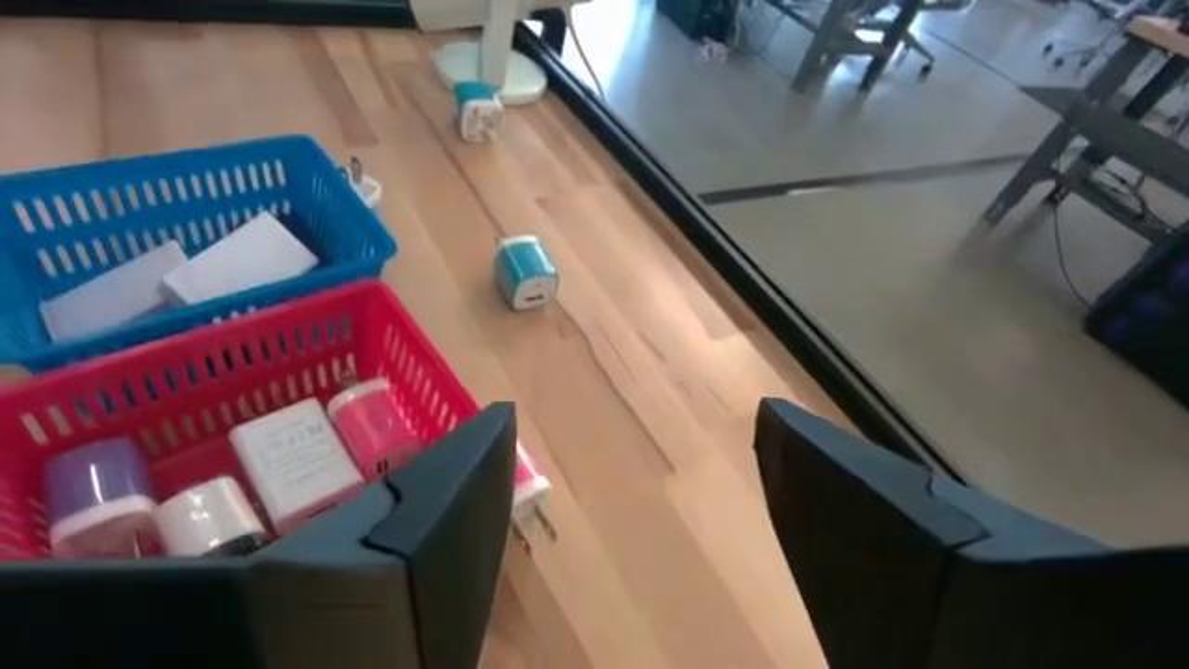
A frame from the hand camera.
Distance of the teal block from the lens? (in inches) No need to be exact.
14 inches

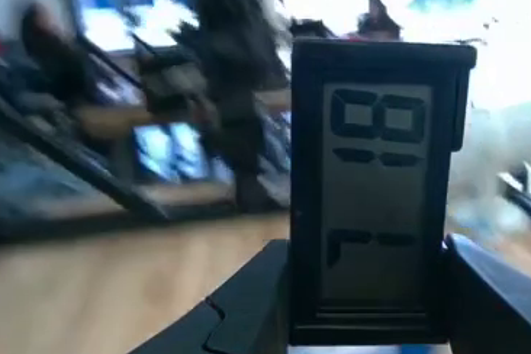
Distance of the dark block from the lens? (in inches) No need to be exact.
4 inches

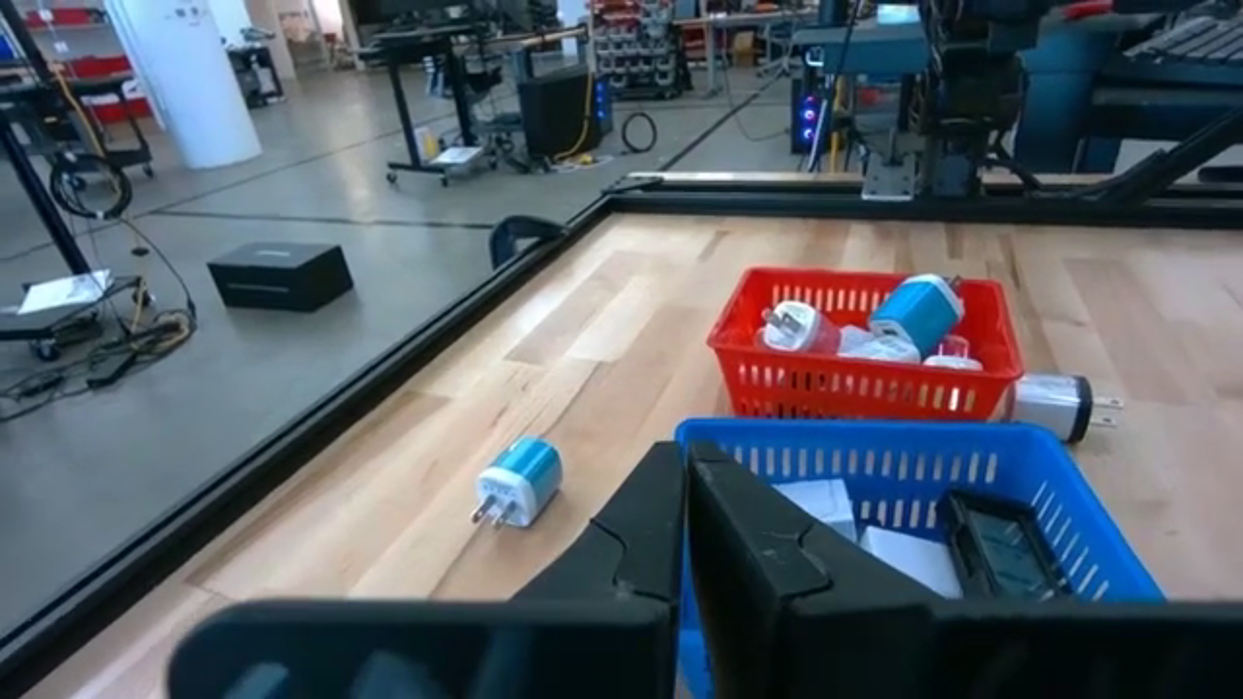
Distance of the small blue-and-white plug from the lens? (in inches) No need to be exact.
12 inches

